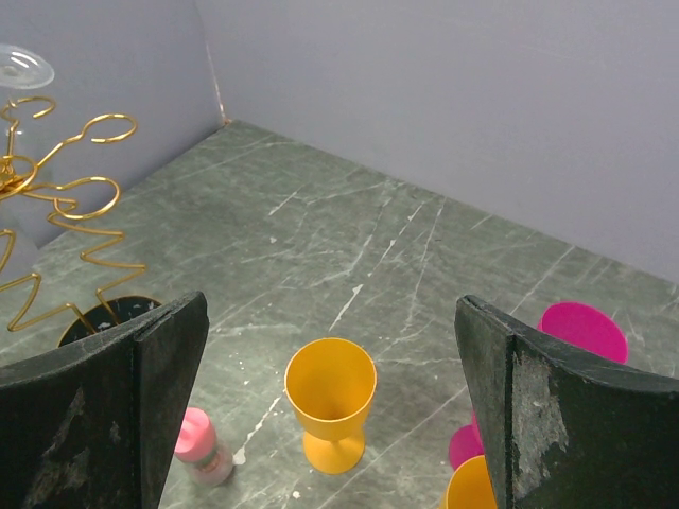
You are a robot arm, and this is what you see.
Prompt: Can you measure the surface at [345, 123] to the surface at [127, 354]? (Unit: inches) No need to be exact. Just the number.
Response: 31

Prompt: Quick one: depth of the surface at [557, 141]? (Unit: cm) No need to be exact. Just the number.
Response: 63

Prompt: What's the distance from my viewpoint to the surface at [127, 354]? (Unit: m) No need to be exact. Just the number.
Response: 0.09

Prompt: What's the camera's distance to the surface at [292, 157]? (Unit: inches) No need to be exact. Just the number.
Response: 35

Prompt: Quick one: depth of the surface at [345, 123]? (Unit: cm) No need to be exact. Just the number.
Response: 83

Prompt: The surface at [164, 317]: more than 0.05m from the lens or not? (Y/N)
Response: Y

